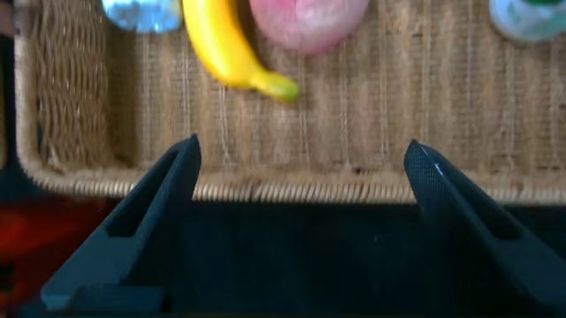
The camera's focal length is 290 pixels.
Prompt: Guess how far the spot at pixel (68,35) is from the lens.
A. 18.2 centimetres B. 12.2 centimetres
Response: A

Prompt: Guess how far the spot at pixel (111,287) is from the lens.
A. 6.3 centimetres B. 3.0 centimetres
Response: A

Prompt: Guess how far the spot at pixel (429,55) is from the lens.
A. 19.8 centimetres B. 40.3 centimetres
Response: A

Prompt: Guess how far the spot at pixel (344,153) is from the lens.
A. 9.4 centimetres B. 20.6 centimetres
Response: B

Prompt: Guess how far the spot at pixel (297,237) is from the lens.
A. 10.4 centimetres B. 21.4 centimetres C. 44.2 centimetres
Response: B

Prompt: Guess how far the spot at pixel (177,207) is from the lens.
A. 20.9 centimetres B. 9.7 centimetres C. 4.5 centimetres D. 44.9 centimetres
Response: B

